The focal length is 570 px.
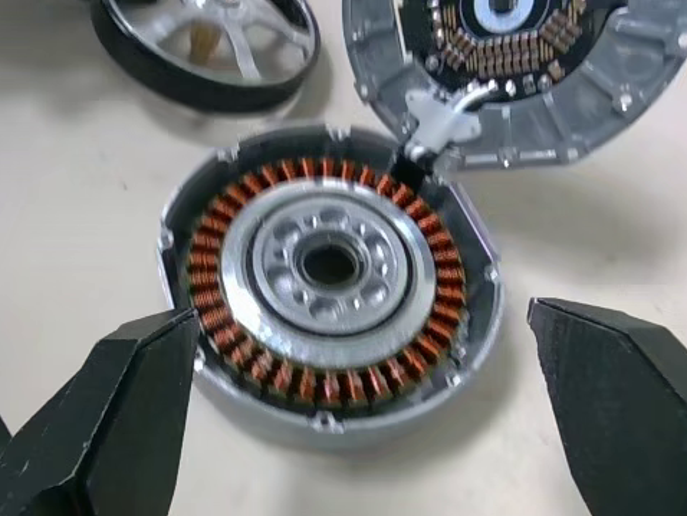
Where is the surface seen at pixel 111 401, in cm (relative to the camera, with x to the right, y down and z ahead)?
(-2.7, 1.7, 6.4)

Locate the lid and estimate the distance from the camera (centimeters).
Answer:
[535,23], 15.3 centimeters

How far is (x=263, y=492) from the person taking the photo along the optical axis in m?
0.144

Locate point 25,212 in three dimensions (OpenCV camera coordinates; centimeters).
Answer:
(-10.2, -1.5, 17.3)

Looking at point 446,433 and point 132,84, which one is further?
point 132,84

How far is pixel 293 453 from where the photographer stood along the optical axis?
151 millimetres

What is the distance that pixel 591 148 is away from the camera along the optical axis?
0.500ft

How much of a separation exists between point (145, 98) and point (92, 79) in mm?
22

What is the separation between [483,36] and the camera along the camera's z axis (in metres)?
0.159

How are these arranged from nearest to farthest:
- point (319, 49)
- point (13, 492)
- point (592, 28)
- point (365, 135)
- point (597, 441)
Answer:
point (13, 492), point (597, 441), point (592, 28), point (365, 135), point (319, 49)

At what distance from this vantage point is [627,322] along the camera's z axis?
0.278 ft

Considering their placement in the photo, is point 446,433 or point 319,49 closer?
point 446,433

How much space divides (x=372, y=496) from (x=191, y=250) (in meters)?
0.082

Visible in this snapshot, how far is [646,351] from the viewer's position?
7.7 cm

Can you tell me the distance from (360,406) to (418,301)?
0.033m

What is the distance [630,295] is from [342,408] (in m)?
0.113

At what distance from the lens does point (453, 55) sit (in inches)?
6.44

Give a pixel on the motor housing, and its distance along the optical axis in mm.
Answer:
(329, 276), 157 mm

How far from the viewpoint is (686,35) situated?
0.441 feet
